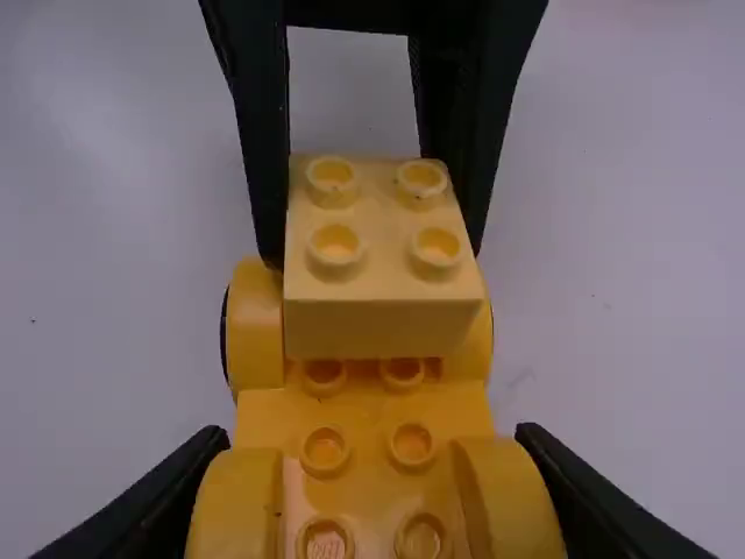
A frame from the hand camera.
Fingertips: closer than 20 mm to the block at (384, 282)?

nope

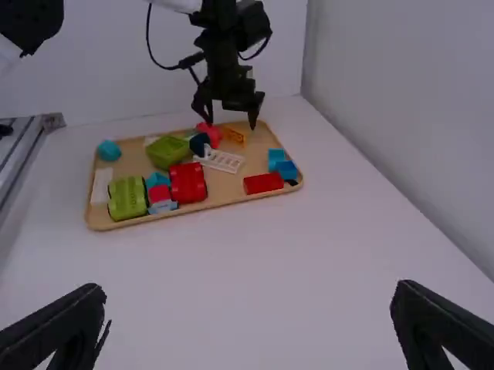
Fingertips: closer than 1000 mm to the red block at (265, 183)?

yep

